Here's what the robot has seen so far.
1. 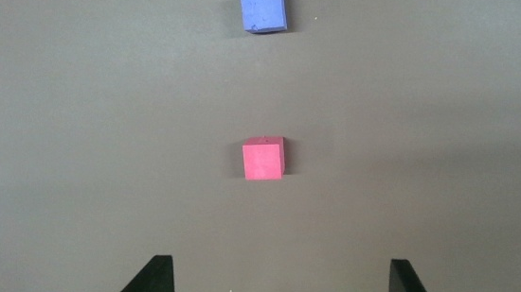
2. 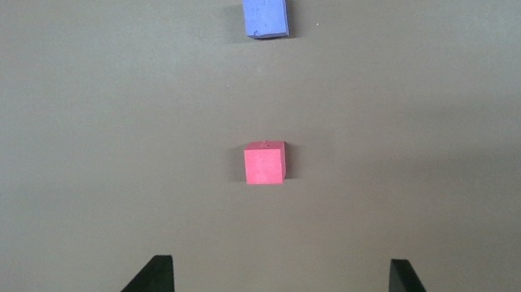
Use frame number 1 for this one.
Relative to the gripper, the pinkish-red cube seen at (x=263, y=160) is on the left.
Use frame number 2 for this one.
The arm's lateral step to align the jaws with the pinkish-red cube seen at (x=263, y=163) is 5.8 cm left.
